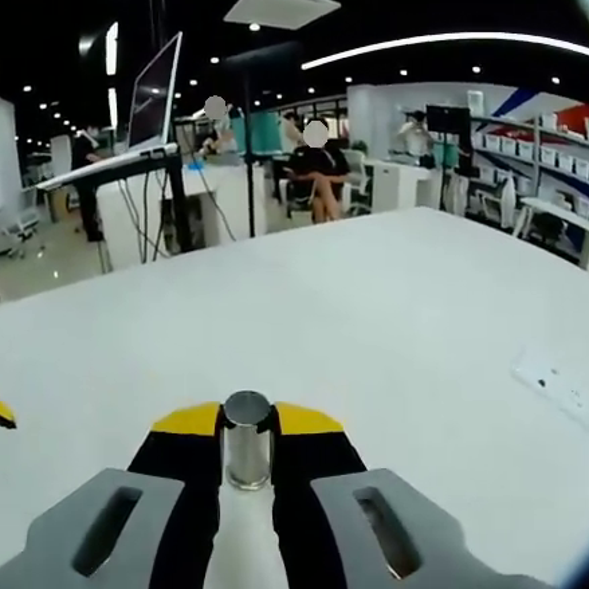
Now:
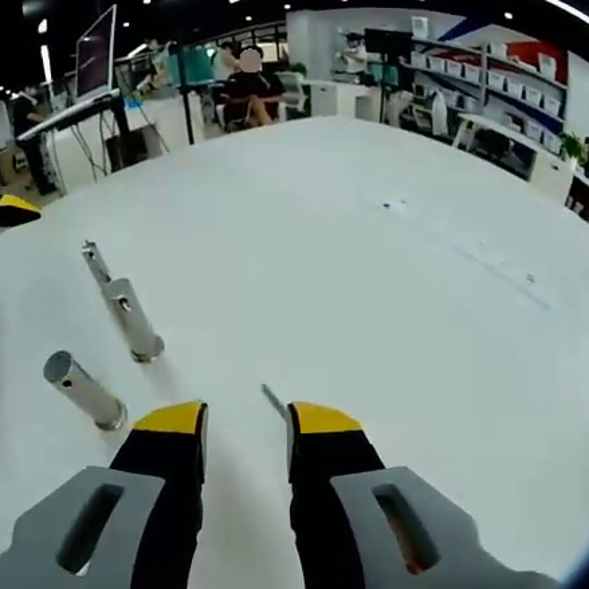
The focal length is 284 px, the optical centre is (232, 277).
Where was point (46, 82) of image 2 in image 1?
[111, 127]
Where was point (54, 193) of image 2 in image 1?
[99, 247]
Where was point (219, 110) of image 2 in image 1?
[281, 185]
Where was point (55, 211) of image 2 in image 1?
[66, 304]
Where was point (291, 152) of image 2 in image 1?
[399, 268]
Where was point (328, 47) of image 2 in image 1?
[386, 125]
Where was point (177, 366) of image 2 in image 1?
out of view
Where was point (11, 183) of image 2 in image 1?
[62, 220]
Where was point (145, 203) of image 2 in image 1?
[193, 341]
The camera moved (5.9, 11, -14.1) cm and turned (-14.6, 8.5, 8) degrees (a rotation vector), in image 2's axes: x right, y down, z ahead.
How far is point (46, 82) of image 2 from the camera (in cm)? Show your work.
Match in image 1: (111, 127)
Lens distortion: too large to triangulate
Depth by eye ≈ 309.3 cm
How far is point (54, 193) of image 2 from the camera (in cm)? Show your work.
Match in image 1: (99, 247)
Lens distortion: too large to triangulate
Depth by eye ≈ 271.7 cm
